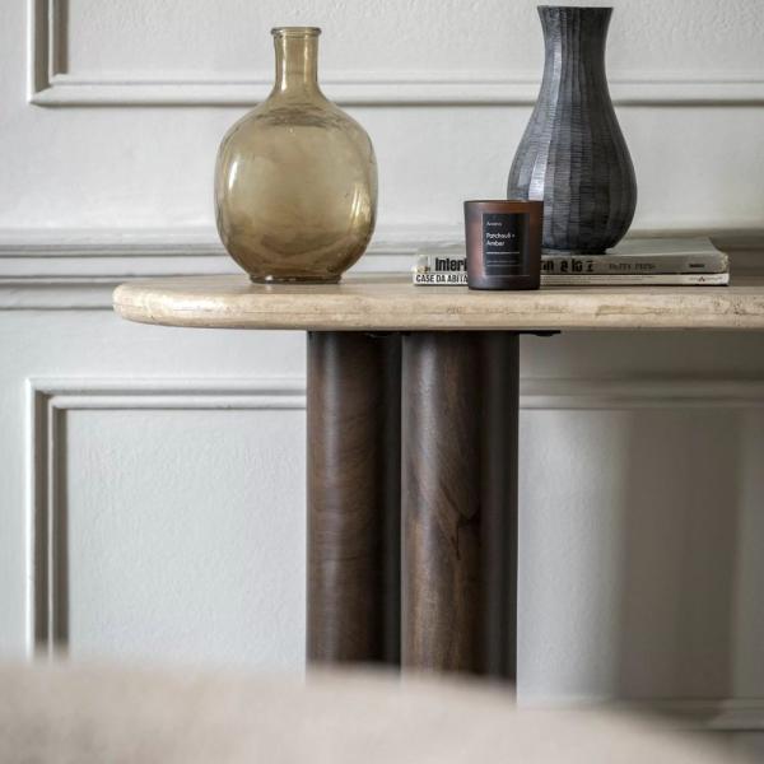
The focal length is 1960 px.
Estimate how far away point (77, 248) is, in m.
2.52
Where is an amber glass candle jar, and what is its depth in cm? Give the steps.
Pixel: (503, 243)
Edge pixels: (503, 200), (504, 288)
Apparent size = √((504 - 503)² + (288 - 200)²) = 88 px
Real size ≈ 8.8 cm
Depth = focal length · real size / apparent size = 1960 · 8.8 / 88 = 196.0 cm
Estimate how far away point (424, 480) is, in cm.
199.8
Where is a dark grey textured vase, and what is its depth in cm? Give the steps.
Pixel: (576, 138)
Edge pixels: (571, 8), (581, 250)
Apparent size = √((581 - 571)² + (250 - 8)²) = 242 px
Real size ≈ 26.7 cm
Depth = focal length · real size / apparent size = 1960 · 26.7 / 242 = 216.2 cm
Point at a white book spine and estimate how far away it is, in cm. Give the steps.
Pixel: (588, 279)
Edge pixels: (413, 279), (728, 279)
Apparent size = 728 - 413 = 315 px
Real size ≈ 33.1 cm
Depth = focal length · real size / apparent size = 1960 · 33.1 / 315 = 206.0 cm
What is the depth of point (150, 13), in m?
2.52
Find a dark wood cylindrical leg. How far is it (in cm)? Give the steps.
Pixel: (460, 501)
Edge pixels: (460, 332), (460, 669)
Apparent size = 669 - 332 = 337 px
Real size ≈ 34.4 cm
Depth = focal length · real size / apparent size = 1960 · 34.4 / 337 = 200.1 cm
